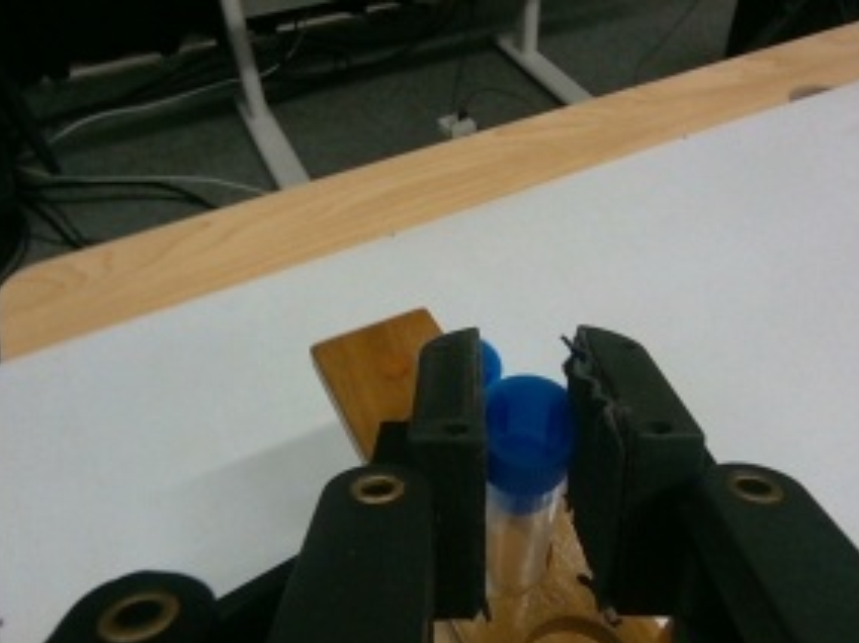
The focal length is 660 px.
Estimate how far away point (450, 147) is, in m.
0.44
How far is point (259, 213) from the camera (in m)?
0.40
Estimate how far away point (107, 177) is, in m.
1.47
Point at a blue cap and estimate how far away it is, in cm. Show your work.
Pixel: (529, 410)
Edge pixels: (529, 377), (529, 498)
Apparent size = 498 − 377 = 121 px
Physical size ≈ 1.7 cm
Distance = focal length × physical size / apparent size = 660 × 1.7 / 121 = 9.3 cm
